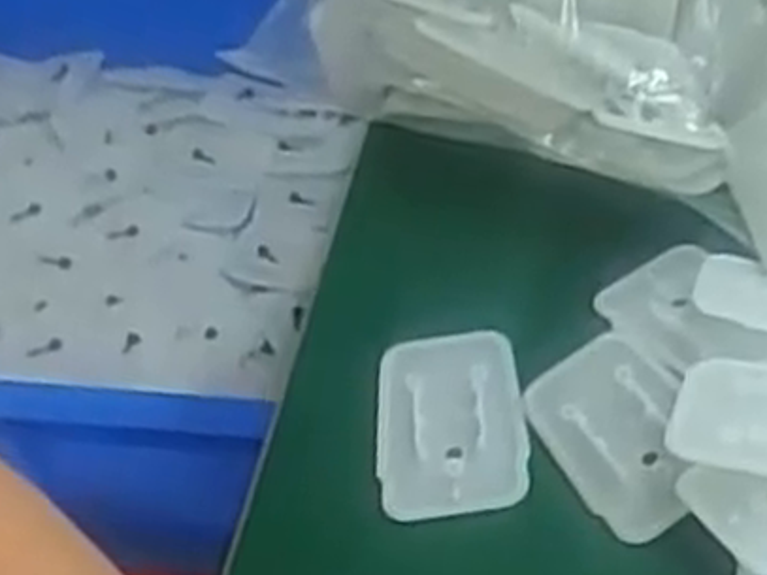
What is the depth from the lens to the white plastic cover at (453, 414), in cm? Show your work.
Opposite edges: (452, 334), (452, 517)
Physical span parallel to the image plane ≈ 5.7 cm
Span in the image = 517 - 334 = 183 px
Focal length ≈ 1420 px
Depth = focal length × physical span / span in the image = 1420 × 5.7 / 183 = 44.2 cm
